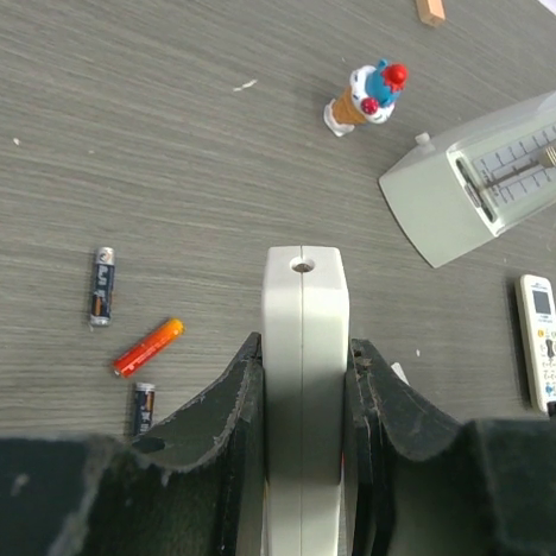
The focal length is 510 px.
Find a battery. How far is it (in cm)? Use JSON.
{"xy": [101, 299], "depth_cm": 26.4}
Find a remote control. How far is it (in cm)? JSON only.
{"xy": [538, 314], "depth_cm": 49.7}
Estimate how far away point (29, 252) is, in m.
0.256
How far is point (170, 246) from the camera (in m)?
0.303
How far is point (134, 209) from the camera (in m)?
0.295
